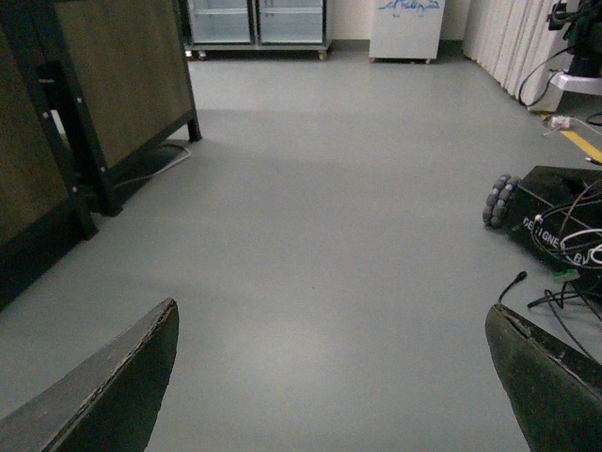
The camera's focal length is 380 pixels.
Tell me the distance between the camera and the point at (106, 402). In mm, please. Roughly is fine.
Answer:
About 68 mm
Distance to the point at (509, 376) exceeds distance to the point at (56, 418) by how much? In mm, please. Roughly is fine.
Answer:
About 28 mm
Please estimate how far the point at (104, 186) lies from the point at (509, 376). In mm, please. Roughly is fine.
Answer:
About 1270 mm
Depth estimate for the point at (506, 288), please. In mm, please. Roughly is fine.
Answer:
About 881 mm
